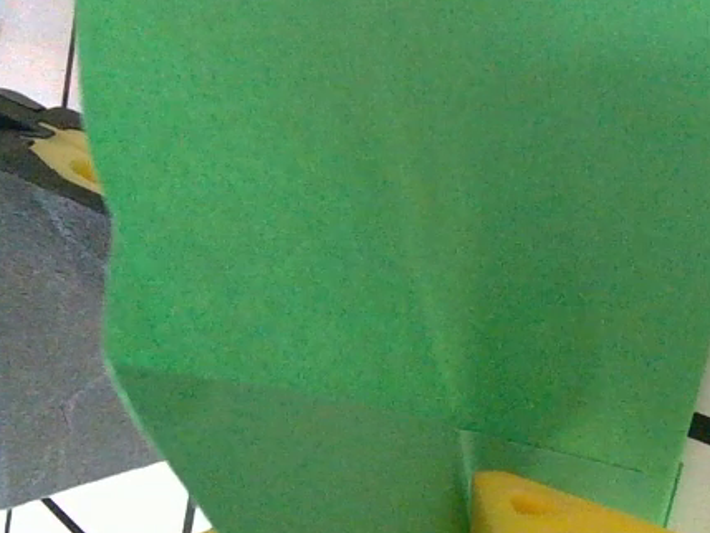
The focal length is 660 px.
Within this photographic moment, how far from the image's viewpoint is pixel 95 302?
102 mm

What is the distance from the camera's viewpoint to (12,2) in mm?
255

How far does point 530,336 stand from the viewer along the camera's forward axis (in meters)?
0.101

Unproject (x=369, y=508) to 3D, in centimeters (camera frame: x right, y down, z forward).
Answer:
(0.2, 2.6, 7.1)

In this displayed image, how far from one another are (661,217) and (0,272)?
0.316ft

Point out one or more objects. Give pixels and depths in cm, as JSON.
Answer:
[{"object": "paper", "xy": [426, 111], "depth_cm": 10.0}]

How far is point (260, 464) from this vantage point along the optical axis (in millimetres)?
59

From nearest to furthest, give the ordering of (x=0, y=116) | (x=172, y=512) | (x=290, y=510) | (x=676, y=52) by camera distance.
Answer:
1. (x=290, y=510)
2. (x=676, y=52)
3. (x=0, y=116)
4. (x=172, y=512)

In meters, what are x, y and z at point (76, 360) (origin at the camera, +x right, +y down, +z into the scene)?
(-0.043, 0.014, 0.104)

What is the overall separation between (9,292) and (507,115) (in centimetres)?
7.9

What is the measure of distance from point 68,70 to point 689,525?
0.221m

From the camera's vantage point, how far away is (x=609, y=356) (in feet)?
0.316

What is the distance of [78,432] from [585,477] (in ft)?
0.265

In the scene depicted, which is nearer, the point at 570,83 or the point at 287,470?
the point at 287,470

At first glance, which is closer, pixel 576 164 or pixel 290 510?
pixel 290 510

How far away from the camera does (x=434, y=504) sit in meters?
0.086

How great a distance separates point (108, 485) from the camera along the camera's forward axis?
20.0 cm

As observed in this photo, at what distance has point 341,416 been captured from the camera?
0.071 metres
